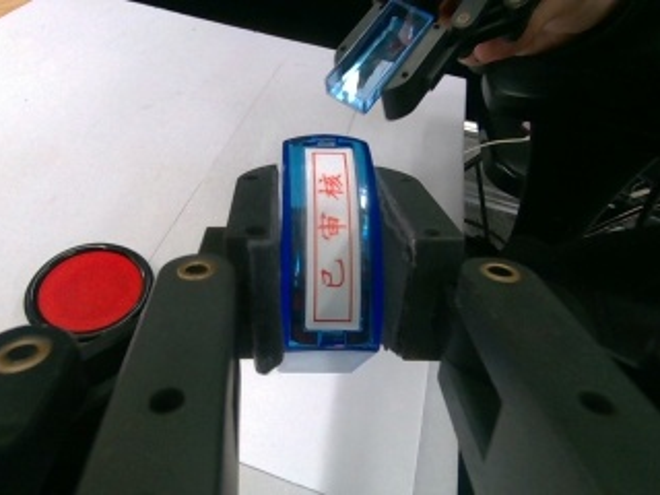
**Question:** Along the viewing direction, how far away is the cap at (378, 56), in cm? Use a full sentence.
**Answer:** The estimated depth of the cap at (378, 56) from the camera is 20.0 centimeters.

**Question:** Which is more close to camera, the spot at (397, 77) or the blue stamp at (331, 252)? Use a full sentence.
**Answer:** Comparing how far the spot at (397, 77) and the blue stamp at (331, 252) are from the camera, the nearer is the blue stamp at (331, 252).

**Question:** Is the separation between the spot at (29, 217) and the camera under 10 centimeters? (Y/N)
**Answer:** N.

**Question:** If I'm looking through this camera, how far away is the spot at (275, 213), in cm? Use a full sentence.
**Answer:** Seen from the camera, the spot at (275, 213) lies at a depth of 9.5 centimeters.

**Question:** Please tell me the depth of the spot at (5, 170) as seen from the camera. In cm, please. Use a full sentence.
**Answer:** Seen from the camera, the spot at (5, 170) lies at a depth of 30.4 centimeters.

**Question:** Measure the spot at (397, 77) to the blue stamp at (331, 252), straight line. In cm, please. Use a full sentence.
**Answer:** The Euclidean distance from the spot at (397, 77) to the blue stamp at (331, 252) measures 12.2 centimeters.

